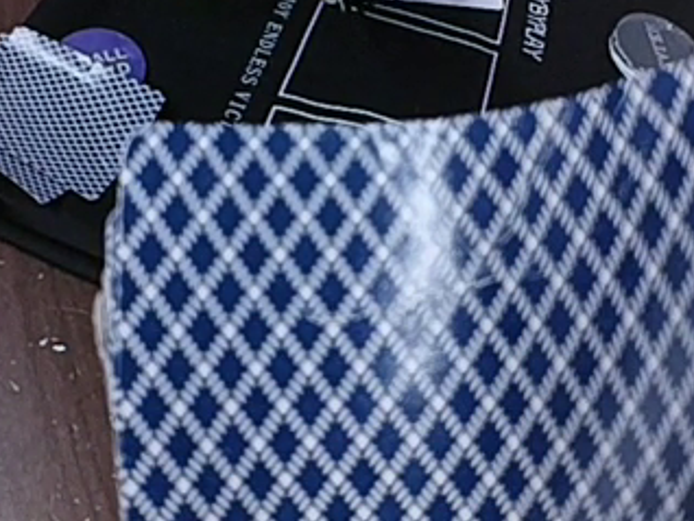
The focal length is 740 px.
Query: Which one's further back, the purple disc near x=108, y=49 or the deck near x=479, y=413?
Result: purple disc
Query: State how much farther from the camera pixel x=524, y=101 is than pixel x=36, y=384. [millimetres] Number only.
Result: 85
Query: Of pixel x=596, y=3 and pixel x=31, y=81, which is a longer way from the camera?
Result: pixel x=596, y=3
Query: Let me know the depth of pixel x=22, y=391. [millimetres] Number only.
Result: 267
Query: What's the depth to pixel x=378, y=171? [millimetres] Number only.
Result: 58
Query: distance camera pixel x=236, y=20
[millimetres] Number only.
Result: 348
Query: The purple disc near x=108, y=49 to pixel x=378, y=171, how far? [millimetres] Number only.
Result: 303
